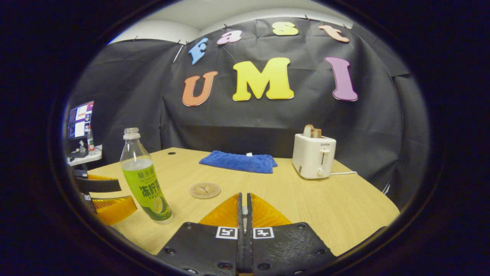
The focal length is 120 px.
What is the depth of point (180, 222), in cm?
15.9
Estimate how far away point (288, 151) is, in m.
0.607
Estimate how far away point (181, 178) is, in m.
0.359
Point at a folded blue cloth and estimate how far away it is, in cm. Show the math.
Pixel: (237, 161)
Opposite edges: (203, 158), (277, 165)
Span in pixels = √((277 - 203)² + (165 - 158)²) = 74 px
Real span ≈ 35.6 cm
Distance = focal length × real span / span in pixels = 120 × 35.6 / 74 = 57.7 cm
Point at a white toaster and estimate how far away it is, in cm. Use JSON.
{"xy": [314, 155], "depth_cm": 35.3}
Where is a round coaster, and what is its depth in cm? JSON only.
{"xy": [205, 189], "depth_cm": 30.3}
